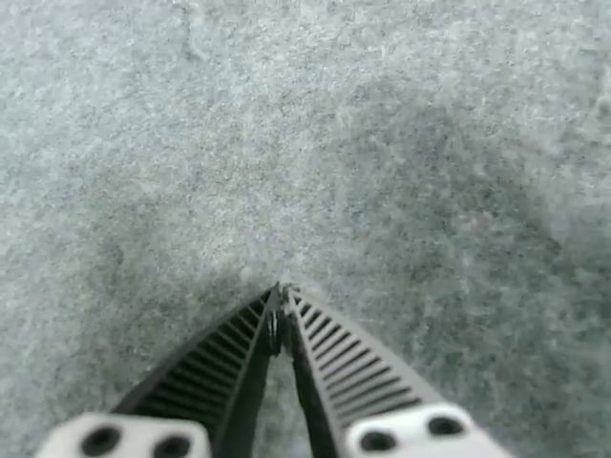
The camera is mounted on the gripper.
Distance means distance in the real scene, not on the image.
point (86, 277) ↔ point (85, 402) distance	0.050 m
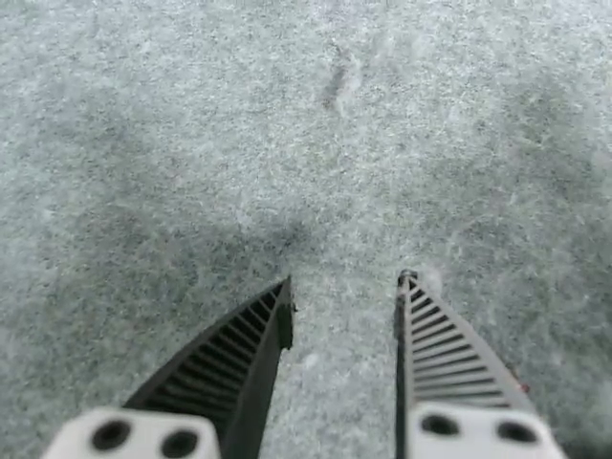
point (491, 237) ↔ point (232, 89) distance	0.143 m
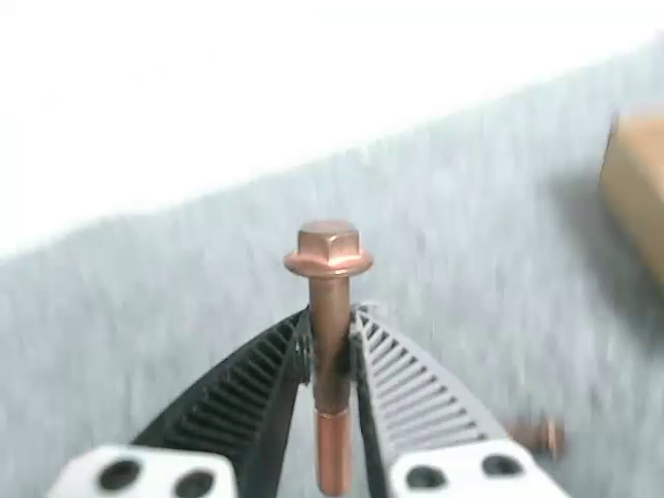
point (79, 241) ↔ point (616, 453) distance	0.386 m
